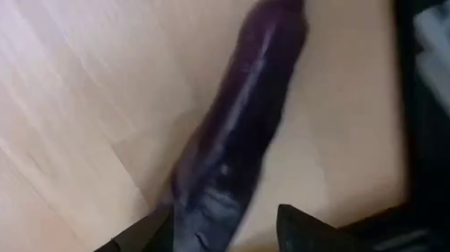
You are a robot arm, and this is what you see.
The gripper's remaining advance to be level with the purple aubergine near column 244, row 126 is 2.0 centimeters.
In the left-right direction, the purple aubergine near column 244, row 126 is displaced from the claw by 0.7 centimeters to the right.
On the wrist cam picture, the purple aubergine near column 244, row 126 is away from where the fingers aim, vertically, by 3.0 centimeters up.
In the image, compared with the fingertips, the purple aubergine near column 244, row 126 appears higher.
